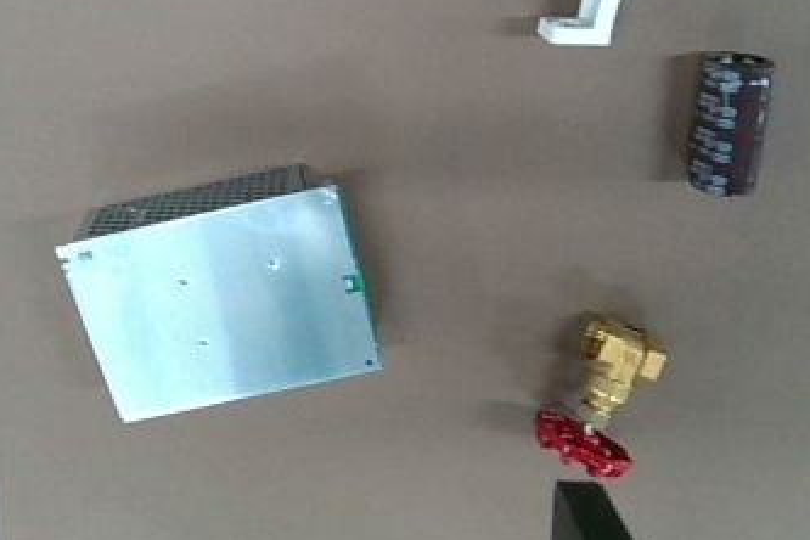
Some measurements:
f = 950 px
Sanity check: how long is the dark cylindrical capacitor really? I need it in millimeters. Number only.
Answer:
66
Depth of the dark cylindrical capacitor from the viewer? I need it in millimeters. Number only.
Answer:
416
